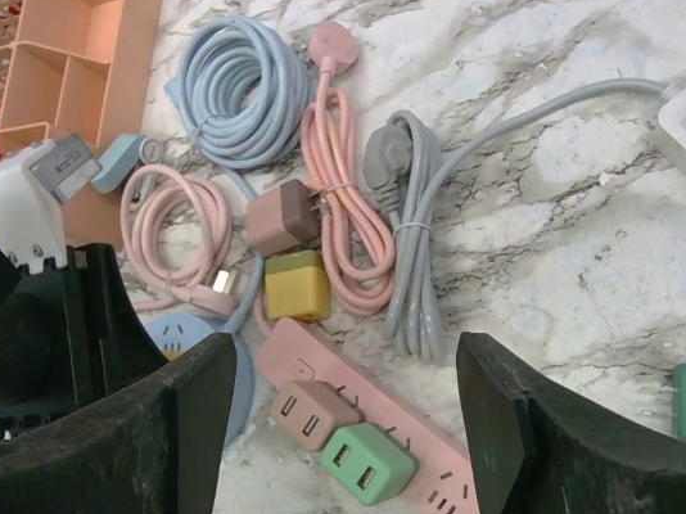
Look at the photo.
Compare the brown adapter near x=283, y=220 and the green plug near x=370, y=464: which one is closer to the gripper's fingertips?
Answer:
green plug
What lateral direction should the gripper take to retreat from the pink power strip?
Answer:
right
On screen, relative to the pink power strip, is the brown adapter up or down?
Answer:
up
